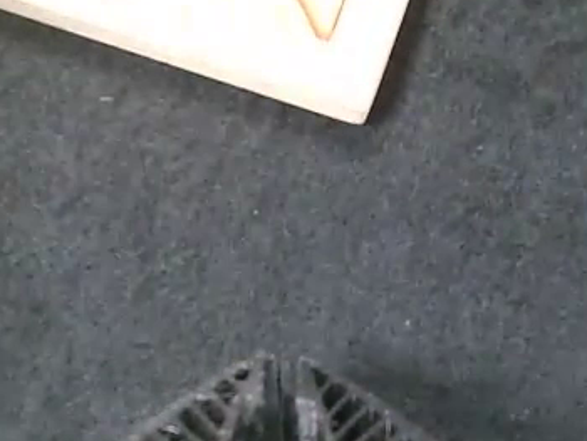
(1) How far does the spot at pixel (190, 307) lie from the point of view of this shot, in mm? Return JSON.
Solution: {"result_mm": 136}
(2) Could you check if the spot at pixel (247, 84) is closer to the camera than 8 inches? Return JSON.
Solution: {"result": true}
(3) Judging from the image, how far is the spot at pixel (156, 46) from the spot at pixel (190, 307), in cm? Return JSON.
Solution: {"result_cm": 4.8}
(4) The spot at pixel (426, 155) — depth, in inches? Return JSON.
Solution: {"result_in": 5.4}
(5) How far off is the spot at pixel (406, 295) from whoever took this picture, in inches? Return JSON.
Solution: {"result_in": 5.3}
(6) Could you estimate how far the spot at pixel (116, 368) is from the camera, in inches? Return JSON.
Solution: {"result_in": 5.4}
